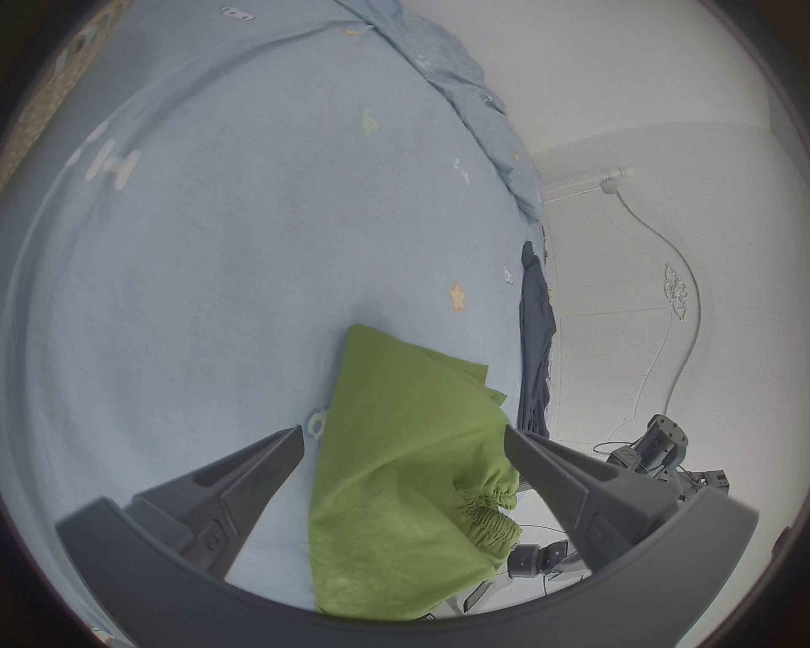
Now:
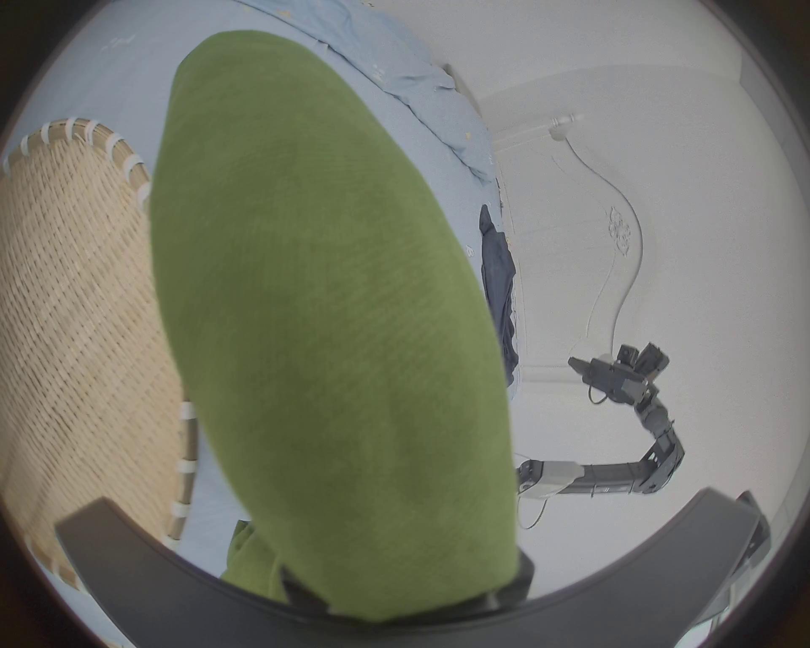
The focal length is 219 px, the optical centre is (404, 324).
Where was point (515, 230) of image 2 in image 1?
[559, 284]
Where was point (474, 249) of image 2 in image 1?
[514, 278]
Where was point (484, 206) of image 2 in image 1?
[527, 242]
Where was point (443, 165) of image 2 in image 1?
[485, 173]
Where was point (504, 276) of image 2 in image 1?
[543, 329]
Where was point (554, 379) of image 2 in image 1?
hidden
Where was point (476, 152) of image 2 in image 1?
[524, 180]
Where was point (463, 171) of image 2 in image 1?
[508, 195]
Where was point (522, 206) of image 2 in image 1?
[569, 259]
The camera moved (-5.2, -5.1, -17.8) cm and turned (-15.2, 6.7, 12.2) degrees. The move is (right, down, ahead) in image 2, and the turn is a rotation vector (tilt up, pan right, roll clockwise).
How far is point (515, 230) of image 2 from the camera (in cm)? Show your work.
Match in image 1: (559, 284)
Lens distortion: too large to triangulate
Depth by eye ≈ 100.4 cm
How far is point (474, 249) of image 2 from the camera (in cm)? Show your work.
Match in image 1: (514, 278)
Lens distortion: small
With the camera's turn undone = (514, 278) rotated by (15.2, -6.7, -12.2) degrees = (475, 195)
Parallax in y = 195 - 249 = -54 px
Pixels from centre = 195 - 324 = -129 px
Depth = (focal length · move down - pixels from centre · move ahead) / parallax = (219 · (-5.1) - (-129) · (-17.8)) / (-54) = (-1116.9 - 2296.2) / (-54) = -3413.1 / (-54) = 63.2 cm
